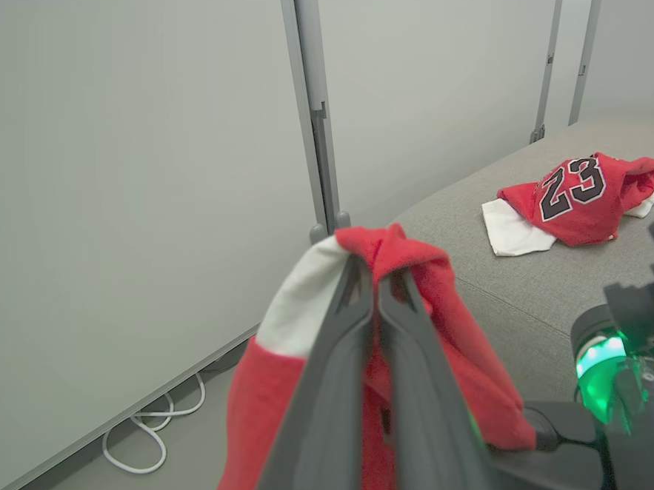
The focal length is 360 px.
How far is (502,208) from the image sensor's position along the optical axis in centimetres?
51.4

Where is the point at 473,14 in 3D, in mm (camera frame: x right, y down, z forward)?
(389, -621, 888)

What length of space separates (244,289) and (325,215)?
0.798 ft

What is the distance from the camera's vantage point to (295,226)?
804 mm

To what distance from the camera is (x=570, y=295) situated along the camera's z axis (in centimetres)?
37.8

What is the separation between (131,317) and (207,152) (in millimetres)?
301

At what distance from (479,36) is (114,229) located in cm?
99.6

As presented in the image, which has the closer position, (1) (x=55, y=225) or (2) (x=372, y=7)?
(1) (x=55, y=225)

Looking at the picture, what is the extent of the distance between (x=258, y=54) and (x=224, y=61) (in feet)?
0.21

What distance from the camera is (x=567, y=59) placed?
1.16 m

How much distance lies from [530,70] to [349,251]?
1.44 metres

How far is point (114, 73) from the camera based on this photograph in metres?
0.51

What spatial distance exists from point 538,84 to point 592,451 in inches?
60.10

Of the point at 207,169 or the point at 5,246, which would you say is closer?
the point at 5,246

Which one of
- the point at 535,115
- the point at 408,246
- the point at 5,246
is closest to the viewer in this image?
the point at 408,246

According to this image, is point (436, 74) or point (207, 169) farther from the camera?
point (436, 74)

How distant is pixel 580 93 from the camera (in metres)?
1.17

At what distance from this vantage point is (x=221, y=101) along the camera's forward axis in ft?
2.01

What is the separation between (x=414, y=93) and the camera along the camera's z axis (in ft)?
2.87

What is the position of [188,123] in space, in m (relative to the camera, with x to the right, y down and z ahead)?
(-0.214, -0.192, 0.594)

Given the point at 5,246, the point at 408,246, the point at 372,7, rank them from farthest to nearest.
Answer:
the point at 372,7 > the point at 5,246 > the point at 408,246

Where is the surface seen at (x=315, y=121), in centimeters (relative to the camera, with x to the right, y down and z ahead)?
(-2.1, -25.4, 74.1)

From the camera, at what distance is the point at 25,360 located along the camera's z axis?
22.71 inches
